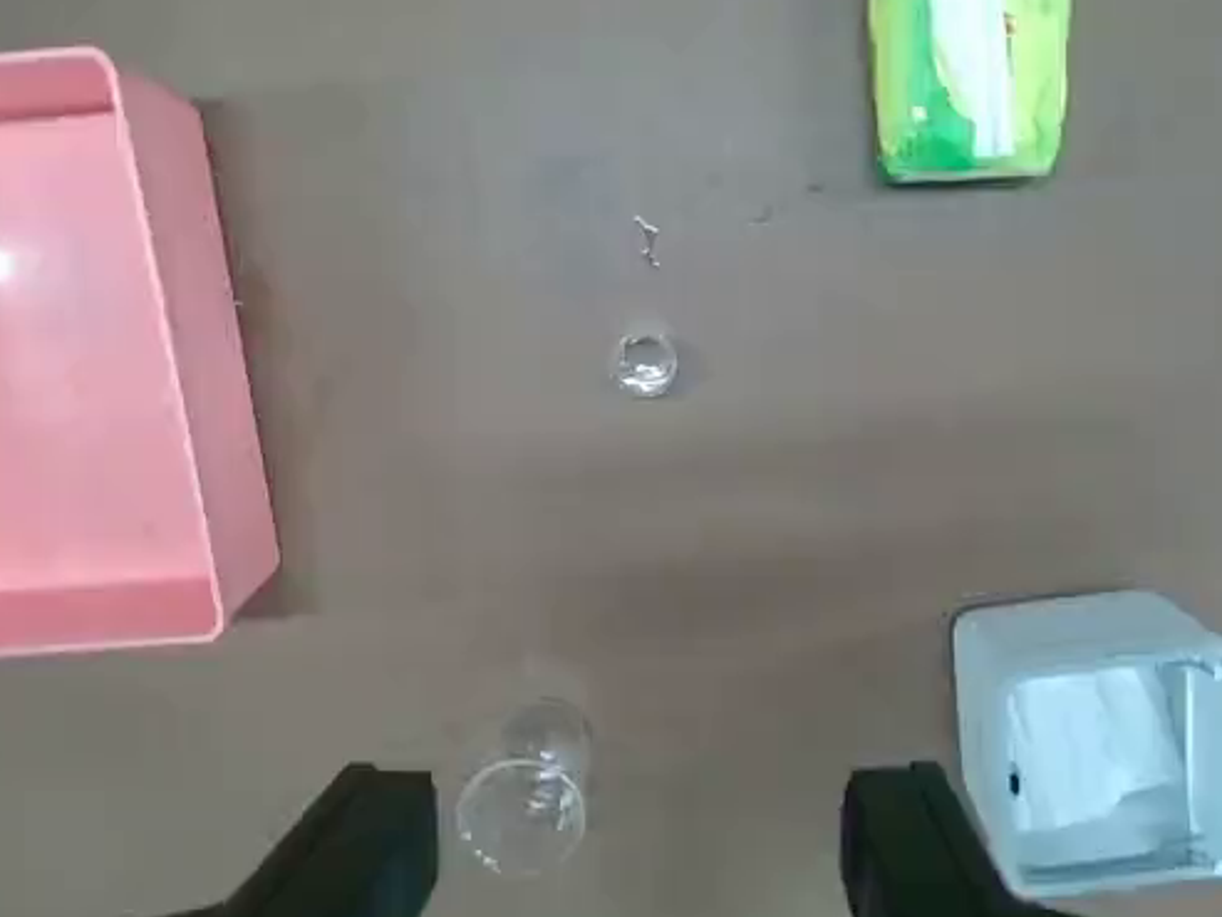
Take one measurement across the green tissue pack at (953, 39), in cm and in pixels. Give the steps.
True size ~ 10.7 cm
Edges: (871, 39), (1067, 39)
Apparent size = 1067 - 871 = 196 px
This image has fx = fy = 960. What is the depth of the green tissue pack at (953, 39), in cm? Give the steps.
Distance from the camera = focal length * true size / apparent size = 960 * 10.7 / 196 = 52.4 cm
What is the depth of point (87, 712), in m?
0.67
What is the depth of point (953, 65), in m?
0.52
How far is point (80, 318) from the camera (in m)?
0.60
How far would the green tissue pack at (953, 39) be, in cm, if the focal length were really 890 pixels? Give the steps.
Distance from the camera = focal length * true size / apparent size = 890 * 10.7 / 196 = 48.6 cm
